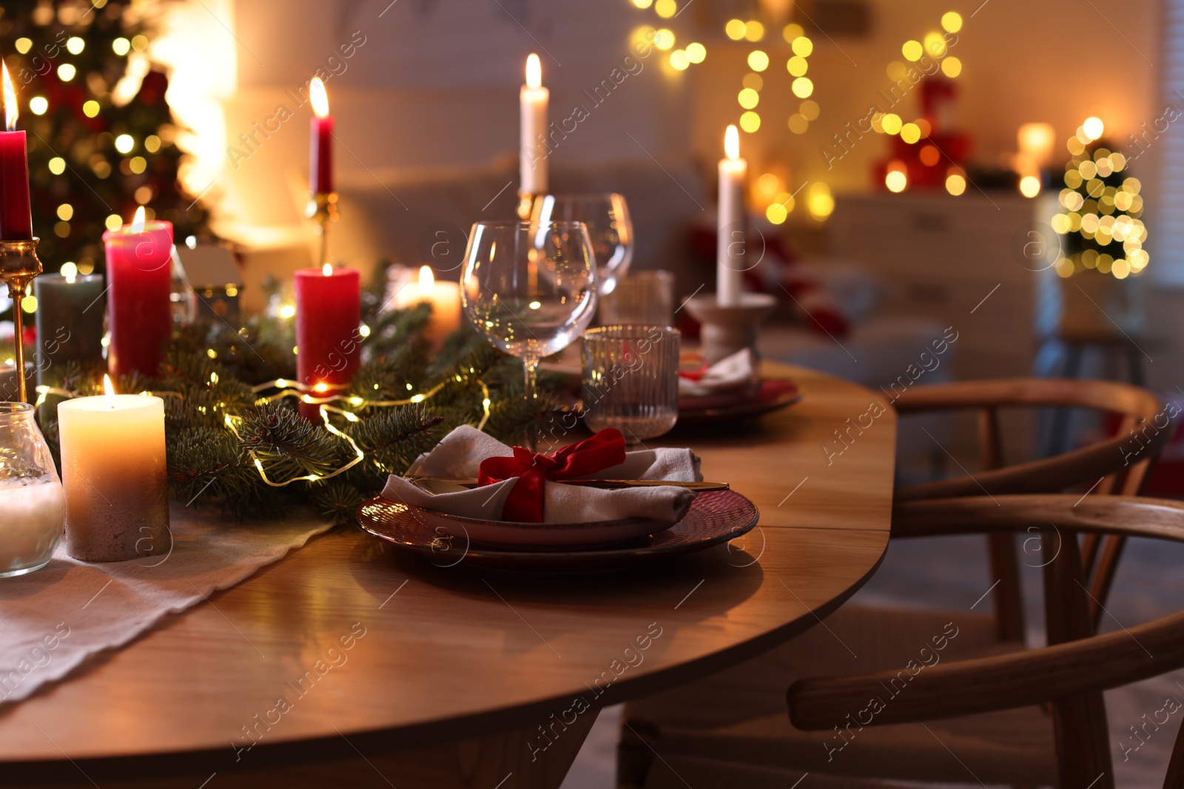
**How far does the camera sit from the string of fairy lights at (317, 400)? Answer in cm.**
The distance from the camera to the string of fairy lights at (317, 400) is 143.1 cm.

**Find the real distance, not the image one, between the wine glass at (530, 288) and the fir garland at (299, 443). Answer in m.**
From the wine glass at (530, 288) to the fir garland at (299, 443) it is 0.221 m.

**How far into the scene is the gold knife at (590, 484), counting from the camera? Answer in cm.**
Along the camera's viewing axis, the gold knife at (590, 484) is 124.4 cm out.

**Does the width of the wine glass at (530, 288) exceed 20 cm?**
No

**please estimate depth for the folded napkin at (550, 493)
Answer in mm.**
From where the picture was taken, the folded napkin at (550, 493) is about 1209 mm away.

